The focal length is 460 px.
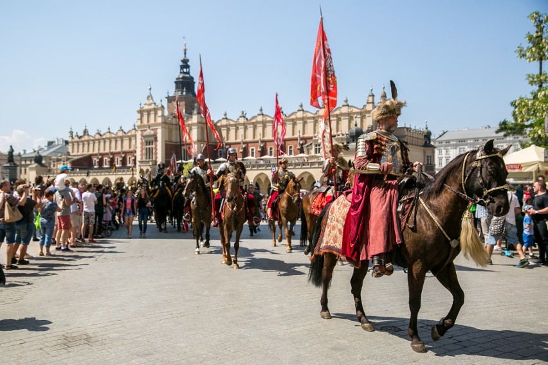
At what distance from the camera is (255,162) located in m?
65.2

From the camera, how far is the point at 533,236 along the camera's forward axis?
1285 cm

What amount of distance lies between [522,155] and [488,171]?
12.6 meters

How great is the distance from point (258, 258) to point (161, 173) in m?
10.9

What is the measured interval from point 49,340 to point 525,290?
748 cm

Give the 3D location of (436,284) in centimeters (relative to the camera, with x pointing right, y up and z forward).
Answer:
(297, -188, 849)

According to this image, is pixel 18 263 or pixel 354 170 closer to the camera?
pixel 354 170

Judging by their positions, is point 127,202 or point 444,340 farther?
point 127,202

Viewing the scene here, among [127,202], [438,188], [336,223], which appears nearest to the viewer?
[438,188]

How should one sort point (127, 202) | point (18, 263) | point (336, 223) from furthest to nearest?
point (127, 202) > point (18, 263) > point (336, 223)

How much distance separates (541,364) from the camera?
14.6 ft

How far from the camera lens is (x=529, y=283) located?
878cm

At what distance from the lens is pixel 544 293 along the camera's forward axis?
7.78 meters

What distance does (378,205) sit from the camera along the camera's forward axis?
535cm

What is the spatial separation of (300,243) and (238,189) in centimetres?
353

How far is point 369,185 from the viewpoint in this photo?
554cm

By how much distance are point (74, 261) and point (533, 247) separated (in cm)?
1397

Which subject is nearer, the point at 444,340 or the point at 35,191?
the point at 444,340

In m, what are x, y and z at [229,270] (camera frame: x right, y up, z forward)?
(-0.97, -1.91, 10.12)

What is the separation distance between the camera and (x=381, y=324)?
232 inches

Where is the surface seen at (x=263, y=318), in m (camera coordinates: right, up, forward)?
(-0.14, -1.78, 6.09)

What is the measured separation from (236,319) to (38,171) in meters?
62.0

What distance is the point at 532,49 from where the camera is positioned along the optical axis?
1872 cm
